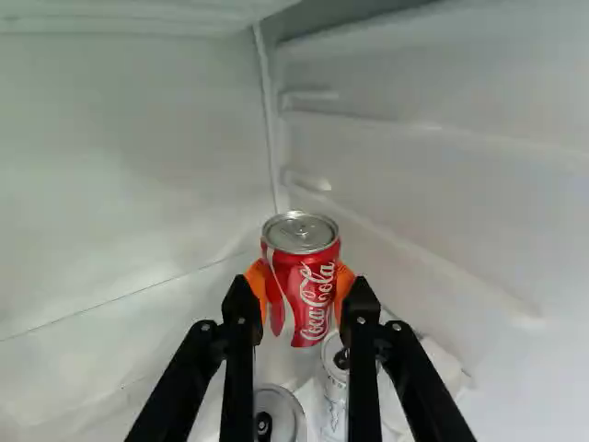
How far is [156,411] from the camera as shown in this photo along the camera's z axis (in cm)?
8.2

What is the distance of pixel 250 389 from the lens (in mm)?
92

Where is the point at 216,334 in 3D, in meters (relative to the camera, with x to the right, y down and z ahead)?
(-0.047, 0.058, 0.123)

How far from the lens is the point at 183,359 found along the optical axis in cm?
10.4

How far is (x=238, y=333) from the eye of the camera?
0.387ft

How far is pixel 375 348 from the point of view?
11.2 centimetres

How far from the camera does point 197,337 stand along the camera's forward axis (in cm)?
11.6

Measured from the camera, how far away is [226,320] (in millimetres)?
129

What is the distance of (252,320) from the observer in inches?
4.94

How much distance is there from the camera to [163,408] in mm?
84
